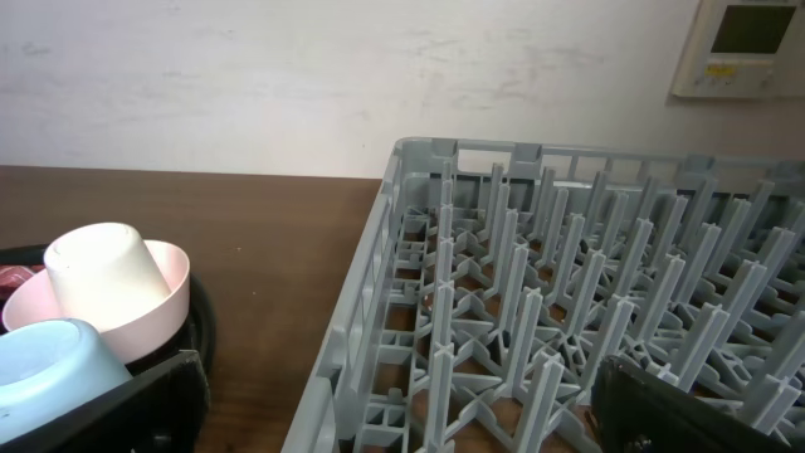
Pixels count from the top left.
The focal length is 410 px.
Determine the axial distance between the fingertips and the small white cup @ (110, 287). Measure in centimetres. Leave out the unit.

17.7

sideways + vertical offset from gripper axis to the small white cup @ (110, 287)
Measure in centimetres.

left: 21.3, down: 9.3

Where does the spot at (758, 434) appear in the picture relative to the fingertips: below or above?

below

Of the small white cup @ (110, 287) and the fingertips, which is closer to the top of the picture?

the small white cup @ (110, 287)

